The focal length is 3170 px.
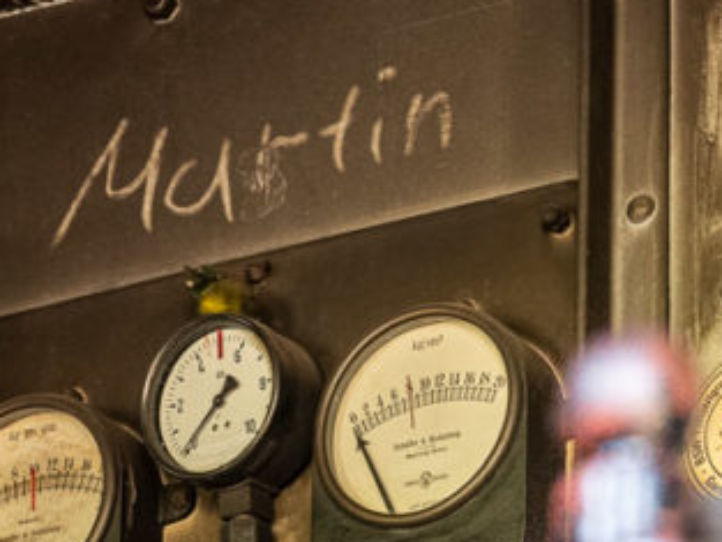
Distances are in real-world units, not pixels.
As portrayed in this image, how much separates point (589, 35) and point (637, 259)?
8.4 inches

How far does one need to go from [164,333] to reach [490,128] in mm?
373

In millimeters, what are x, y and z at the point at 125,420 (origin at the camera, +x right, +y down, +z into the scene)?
(-216, 138, 2914)

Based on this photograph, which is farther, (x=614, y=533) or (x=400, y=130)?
(x=400, y=130)

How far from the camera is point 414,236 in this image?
282cm

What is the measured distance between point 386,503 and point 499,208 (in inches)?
10.9

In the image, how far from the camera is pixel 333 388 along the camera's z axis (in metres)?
2.79

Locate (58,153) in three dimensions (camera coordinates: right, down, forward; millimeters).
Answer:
(-288, -112, 3037)

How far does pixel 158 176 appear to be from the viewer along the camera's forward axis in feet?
9.79

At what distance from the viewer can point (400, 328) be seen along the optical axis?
2.76 meters

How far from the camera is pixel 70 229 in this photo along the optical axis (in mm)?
3009

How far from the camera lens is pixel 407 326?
2759 mm

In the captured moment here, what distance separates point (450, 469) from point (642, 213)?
275 mm

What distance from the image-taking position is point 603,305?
2686mm

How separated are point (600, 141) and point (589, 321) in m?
0.16

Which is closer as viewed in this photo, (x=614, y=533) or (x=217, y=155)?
(x=614, y=533)

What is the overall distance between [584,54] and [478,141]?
0.12 m

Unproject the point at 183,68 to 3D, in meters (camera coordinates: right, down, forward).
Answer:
(-0.17, -0.19, 3.00)

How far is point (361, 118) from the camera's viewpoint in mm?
2873

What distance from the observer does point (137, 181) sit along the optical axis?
9.82ft
